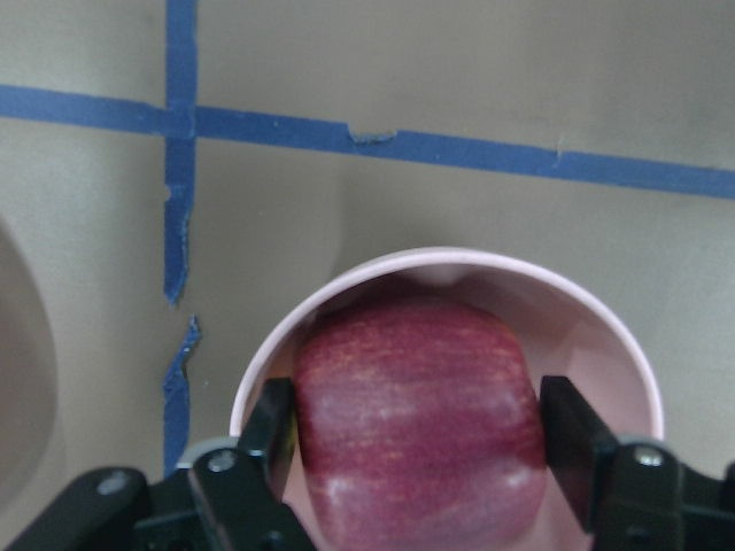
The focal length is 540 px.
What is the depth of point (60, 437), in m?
0.205
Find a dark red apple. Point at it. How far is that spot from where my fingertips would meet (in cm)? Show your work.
Where the fingertips would meet: pixel (415, 403), depth ≈ 15.9 cm
Dark red apple: pixel (422, 436), depth ≈ 13.2 cm
Forward = object depth − fingertip depth = 13.2 − 15.9 = -2.7 cm
Right of the fingertips ≈ 0.0 cm
Down from the fingertips ≈ 0.1 cm
Straight-line distance = √(forward² + right² + down²) = √((-2.7)² + 0.0² + 0.1²) = 2.7 cm
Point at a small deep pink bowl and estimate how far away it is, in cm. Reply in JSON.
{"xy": [570, 333], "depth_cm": 19.0}
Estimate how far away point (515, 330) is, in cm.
19.1
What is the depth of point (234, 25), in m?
0.164
